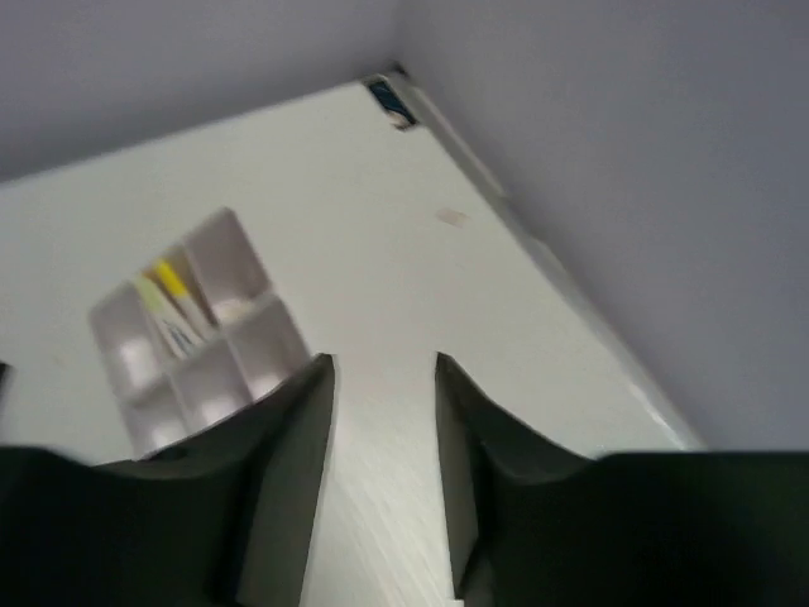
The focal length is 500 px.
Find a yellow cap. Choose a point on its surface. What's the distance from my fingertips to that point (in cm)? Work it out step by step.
Where the fingertips would meet: pixel (383, 366), depth ≈ 14.9 cm
Yellow cap: pixel (170, 278), depth ≈ 41.2 cm
Forward = object depth − fingertip depth = 41.2 − 14.9 = 26.3 cm
Right of the fingertips ≈ -19.0 cm
Down from the fingertips ≈ -4.4 cm
Distance = √(forward² + right² + down²) = √(26.3² + (-19.0)² + (-4.4)²) = 32.7 cm
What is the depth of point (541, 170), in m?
0.557
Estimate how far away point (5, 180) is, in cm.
60.5
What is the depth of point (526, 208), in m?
0.608
